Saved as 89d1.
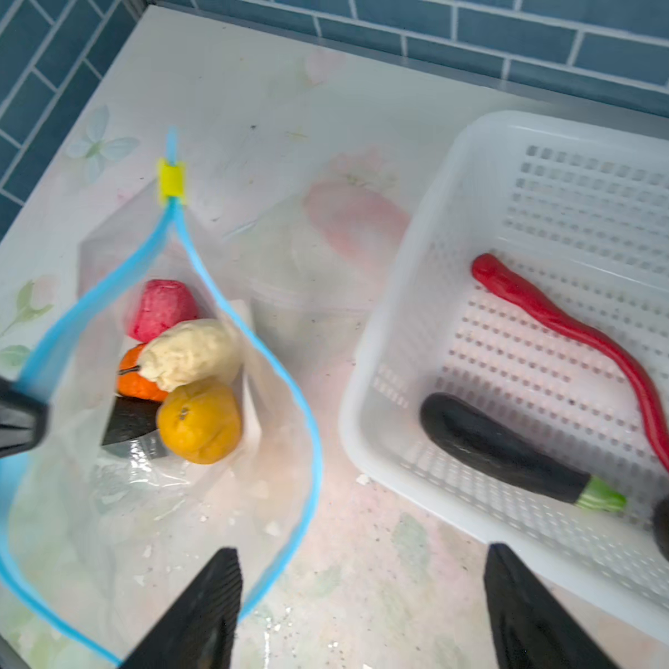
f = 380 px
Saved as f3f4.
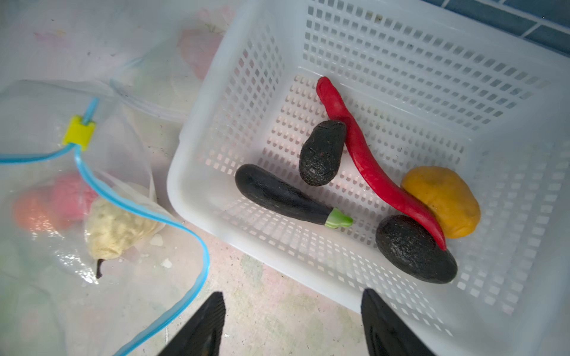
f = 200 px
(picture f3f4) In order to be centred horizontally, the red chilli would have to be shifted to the left.
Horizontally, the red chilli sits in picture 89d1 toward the right.
